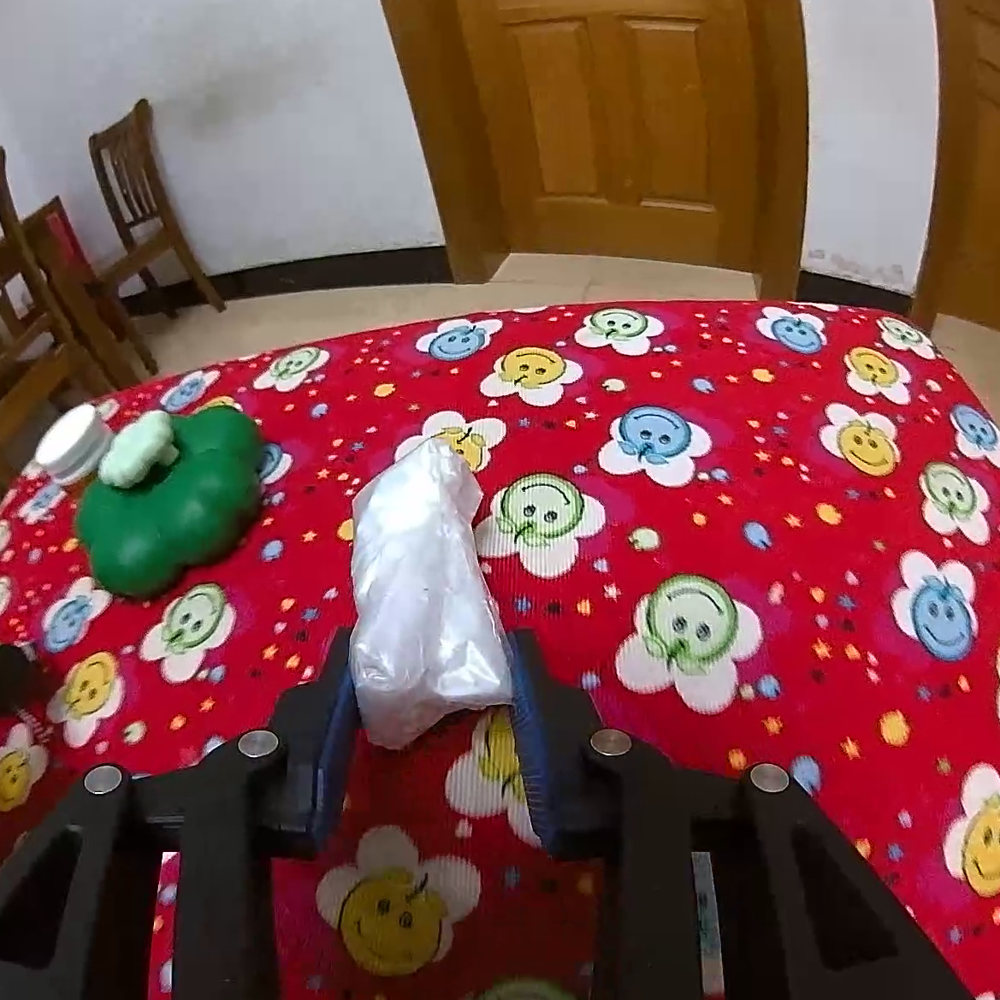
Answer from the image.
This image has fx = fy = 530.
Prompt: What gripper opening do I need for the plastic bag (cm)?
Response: 2.9 cm

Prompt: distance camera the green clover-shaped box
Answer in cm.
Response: 17.7 cm

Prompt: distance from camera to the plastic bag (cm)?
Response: 11.1 cm

